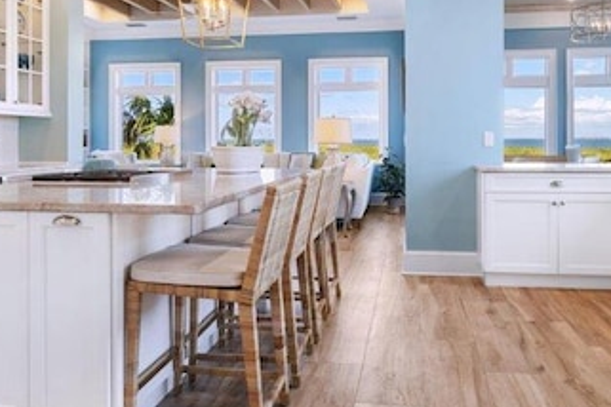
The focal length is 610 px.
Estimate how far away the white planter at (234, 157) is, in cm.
319.8
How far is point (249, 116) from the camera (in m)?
3.28
